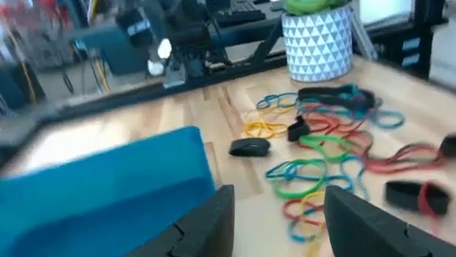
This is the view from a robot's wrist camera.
* **distance camera to the teal-blue bin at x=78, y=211:** 31 cm
* **the teal-blue bin lateral position vs fingertips:** 19 cm to the left
* **fingers-to-teal-blue bin vertical offset, tool frame:** 12 cm down
